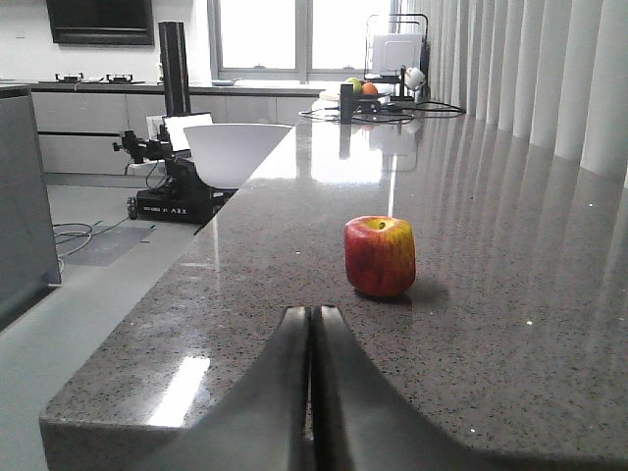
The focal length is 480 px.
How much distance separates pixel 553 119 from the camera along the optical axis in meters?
1.194

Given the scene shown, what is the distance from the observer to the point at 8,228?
205.7 centimetres

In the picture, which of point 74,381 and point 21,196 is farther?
point 21,196

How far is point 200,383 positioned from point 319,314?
0.707 ft

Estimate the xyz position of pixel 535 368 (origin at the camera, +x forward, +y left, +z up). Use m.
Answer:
(0.325, -0.147, -0.099)

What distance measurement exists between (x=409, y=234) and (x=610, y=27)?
738 millimetres

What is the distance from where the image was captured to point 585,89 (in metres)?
1.025

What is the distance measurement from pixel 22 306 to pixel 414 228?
2.159 meters

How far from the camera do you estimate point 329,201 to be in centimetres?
72.5

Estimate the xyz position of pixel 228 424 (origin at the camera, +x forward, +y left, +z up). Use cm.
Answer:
(7.2, 1.3, -3.0)

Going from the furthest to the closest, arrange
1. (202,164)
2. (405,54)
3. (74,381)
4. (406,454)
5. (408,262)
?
(405,54), (202,164), (408,262), (74,381), (406,454)

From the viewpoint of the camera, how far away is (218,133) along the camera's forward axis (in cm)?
231.8

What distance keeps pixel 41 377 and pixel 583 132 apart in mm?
1815

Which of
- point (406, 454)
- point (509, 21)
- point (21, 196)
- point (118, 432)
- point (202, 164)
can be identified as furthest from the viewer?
point (202, 164)

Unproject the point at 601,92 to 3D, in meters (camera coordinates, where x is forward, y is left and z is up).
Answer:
(0.905, -0.530, 0.236)

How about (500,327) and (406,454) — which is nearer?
(406,454)

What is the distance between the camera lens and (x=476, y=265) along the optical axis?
1.604 feet

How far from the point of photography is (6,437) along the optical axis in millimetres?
1411

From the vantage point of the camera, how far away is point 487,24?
1.783 m

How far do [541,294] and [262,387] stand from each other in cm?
40.6

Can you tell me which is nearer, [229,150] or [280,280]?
[280,280]

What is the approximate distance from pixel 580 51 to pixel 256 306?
3.164 ft

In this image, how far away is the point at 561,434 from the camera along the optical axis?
0.269 metres
